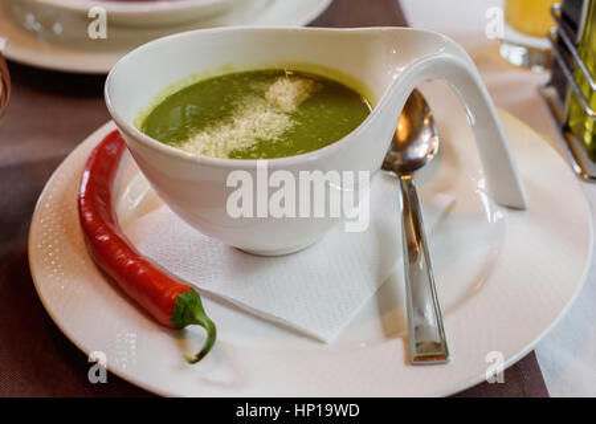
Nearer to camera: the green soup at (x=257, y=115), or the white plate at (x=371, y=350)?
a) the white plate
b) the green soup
a)
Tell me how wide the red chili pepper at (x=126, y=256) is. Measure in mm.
19 millimetres
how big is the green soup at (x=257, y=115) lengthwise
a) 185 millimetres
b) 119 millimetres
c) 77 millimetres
b)
